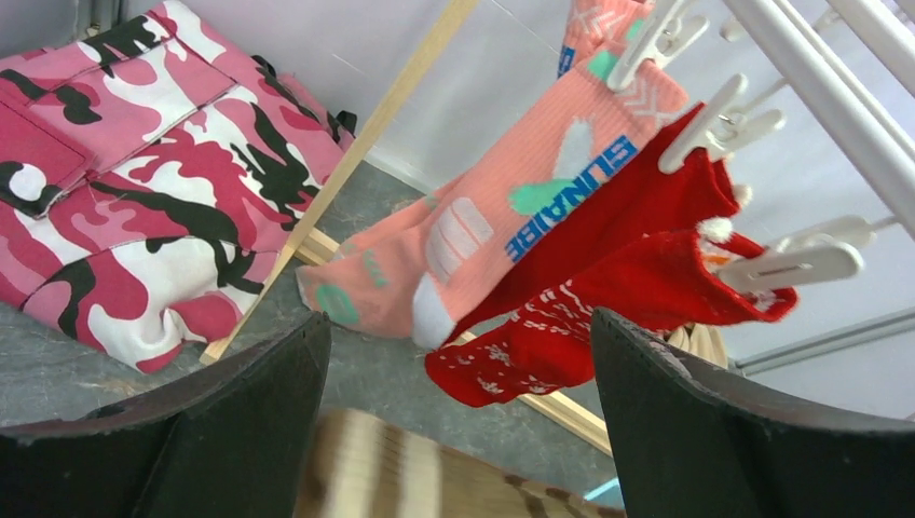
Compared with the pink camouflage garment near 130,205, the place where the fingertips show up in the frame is lower.
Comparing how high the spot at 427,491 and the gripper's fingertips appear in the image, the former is lower.
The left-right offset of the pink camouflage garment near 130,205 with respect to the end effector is 25.4 centimetres to the left.
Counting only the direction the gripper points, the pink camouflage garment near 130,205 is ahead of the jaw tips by 17.9 centimetres.
